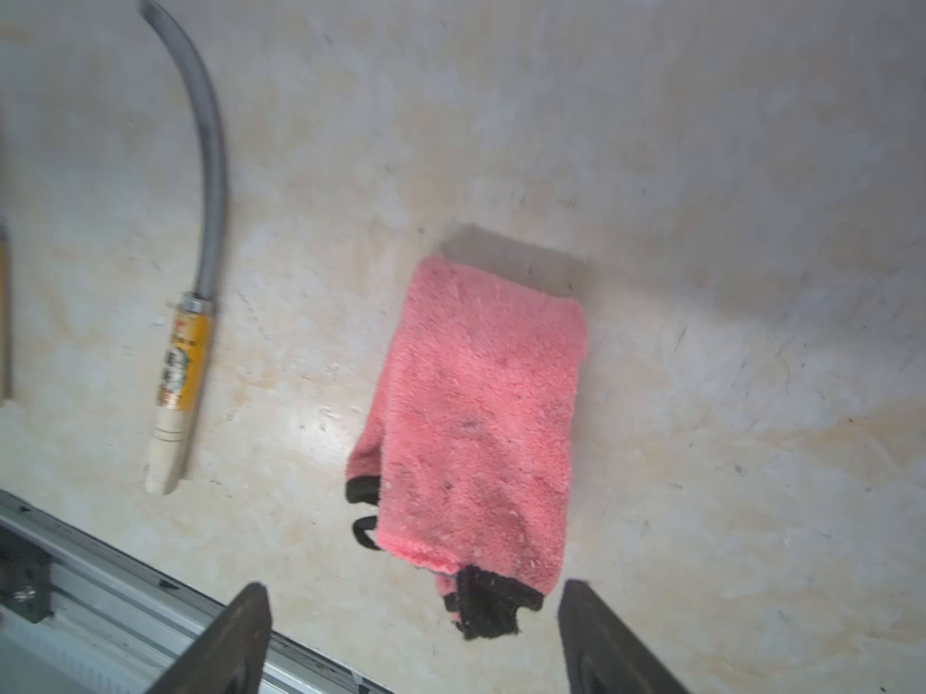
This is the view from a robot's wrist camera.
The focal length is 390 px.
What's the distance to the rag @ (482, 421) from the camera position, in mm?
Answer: 163 mm
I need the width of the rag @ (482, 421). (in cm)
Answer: 10.7 cm
